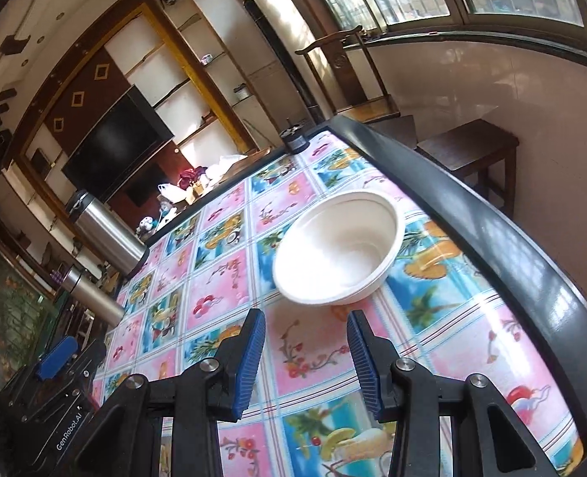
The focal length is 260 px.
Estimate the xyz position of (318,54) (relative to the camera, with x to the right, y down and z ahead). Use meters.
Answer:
(0.168, -1.337, 1.521)

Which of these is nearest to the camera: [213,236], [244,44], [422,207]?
[422,207]

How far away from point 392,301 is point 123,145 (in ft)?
8.587

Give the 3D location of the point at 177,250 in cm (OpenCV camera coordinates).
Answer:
(-29.2, 2.8, 60.3)

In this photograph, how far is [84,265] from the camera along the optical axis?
2.478 meters

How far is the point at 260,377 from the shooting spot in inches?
9.92

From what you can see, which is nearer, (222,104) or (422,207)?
(422,207)

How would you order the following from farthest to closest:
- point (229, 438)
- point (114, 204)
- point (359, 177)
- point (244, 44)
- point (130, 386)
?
1. point (114, 204)
2. point (244, 44)
3. point (359, 177)
4. point (229, 438)
5. point (130, 386)

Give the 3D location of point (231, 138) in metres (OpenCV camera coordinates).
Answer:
(-0.603, -0.959, 2.307)

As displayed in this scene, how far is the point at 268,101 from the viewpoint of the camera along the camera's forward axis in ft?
6.739

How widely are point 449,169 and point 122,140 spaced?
2.551 metres

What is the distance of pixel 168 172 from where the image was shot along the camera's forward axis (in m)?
2.331

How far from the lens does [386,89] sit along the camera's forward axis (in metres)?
1.364

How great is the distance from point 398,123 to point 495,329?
1190 millimetres

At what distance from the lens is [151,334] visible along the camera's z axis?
16.36 inches

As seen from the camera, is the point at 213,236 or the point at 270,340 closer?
the point at 270,340

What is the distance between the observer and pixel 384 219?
26.1 cm

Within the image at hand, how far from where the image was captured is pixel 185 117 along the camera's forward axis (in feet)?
6.844

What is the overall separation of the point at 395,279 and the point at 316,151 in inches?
16.26

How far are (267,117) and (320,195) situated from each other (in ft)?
6.639

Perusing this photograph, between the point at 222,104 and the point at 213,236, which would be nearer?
the point at 213,236

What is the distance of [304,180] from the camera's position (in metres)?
0.498

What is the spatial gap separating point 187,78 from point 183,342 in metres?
2.348
